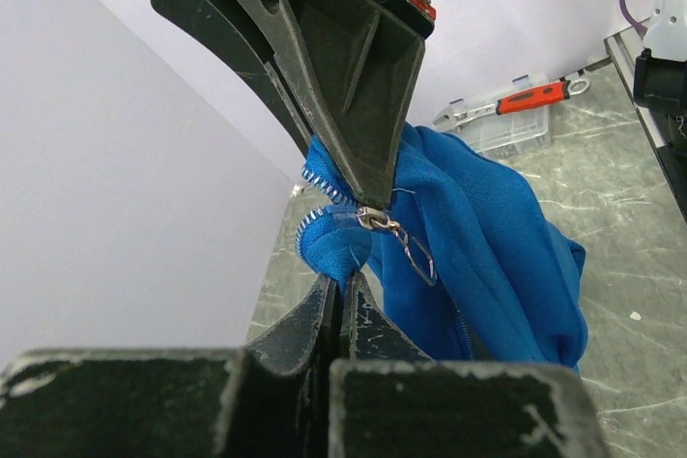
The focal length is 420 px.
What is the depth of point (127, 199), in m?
0.687
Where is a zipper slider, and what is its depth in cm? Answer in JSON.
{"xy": [374, 220], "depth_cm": 14.7}
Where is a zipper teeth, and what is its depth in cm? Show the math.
Location: (339, 199)
Endpoints: (302, 172), (349, 205)
Size in pixels = √((349 - 302)² + (205 - 172)²) = 57 px
True size ≈ 2.0 cm
Depth = focal length · true size / size in pixels = 420 · 2.0 / 57 = 14.7 cm
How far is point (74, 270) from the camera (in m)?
0.597
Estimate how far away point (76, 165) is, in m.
0.636
